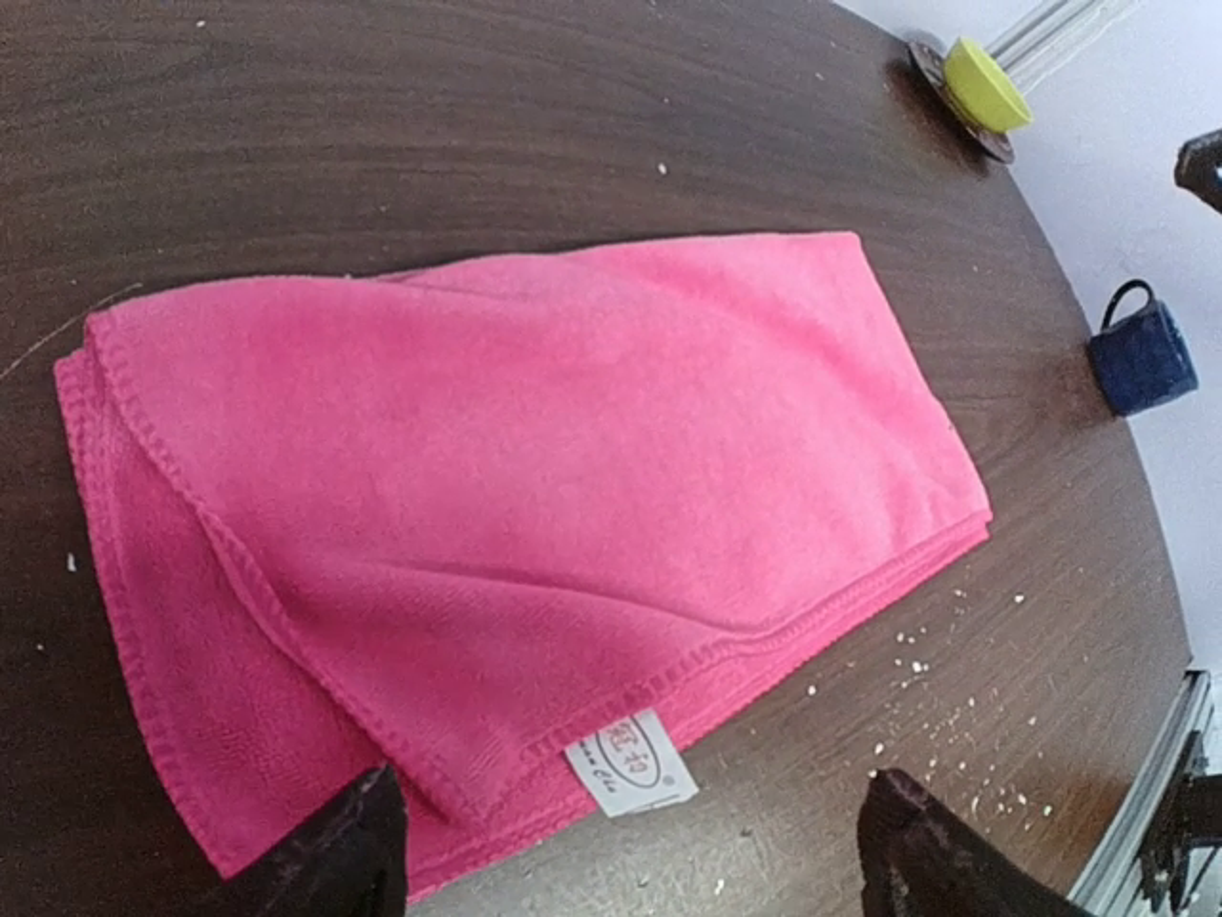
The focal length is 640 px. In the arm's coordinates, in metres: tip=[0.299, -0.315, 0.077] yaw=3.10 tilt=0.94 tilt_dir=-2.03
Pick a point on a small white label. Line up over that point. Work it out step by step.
Small white label: pixel (631, 765)
Where the gripper would land: (519, 784)
Error right in the picture ≈ 0.025 m
Error up in the picture ≈ 0.005 m
Picture right, in the arm's axes = (cos(yaw), sin(yaw)) = (cos(3.10), sin(3.10)) = (-0.999, 0.042)
Picture up, in the arm's axes = (-sin(yaw), cos(yaw)) = (-0.042, -0.999)
Move = error right × picture right + error up × picture up = 0.025 × (-0.999, 0.042) + 0.005 × (-0.042, -0.999) = (-0.025, -0.004) m
Goal = tip + move = (0.299, -0.315) + (-0.025, -0.004) = (0.274, -0.319) m
Length of the move = √((-0.025)² + (-0.004)²) = 0.025 m
Lined up before moving (within 0.02 m)? 0.025 ≥ 0.02, so no
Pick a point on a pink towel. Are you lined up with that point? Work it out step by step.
Pink towel: pixel (443, 520)
Where the gripper would land: (519, 784)
Error right in the picture ≈ -0.024 m
Error up in the picture ≈ 0.060 m
Picture right, in the arm's axes = (cos(yaw), sin(yaw)) = (cos(3.10), sin(3.10)) = (-0.999, 0.042)
Picture up, in the arm's axes = (-sin(yaw), cos(yaw)) = (-0.042, -0.999)
Move = error right × picture right + error up × picture up = -0.024 × (-0.999, 0.042) + 0.060 × (-0.042, -0.999) = (0.021, -0.061) m
Goal = tip + move = (0.299, -0.315) + (0.021, -0.061) = (0.320, -0.376) m
Length of the move = √(0.021² + (-0.061)²) = 0.065 m
Lined up (within 0.02 m)? 0.065 ≥ 0.02, so no
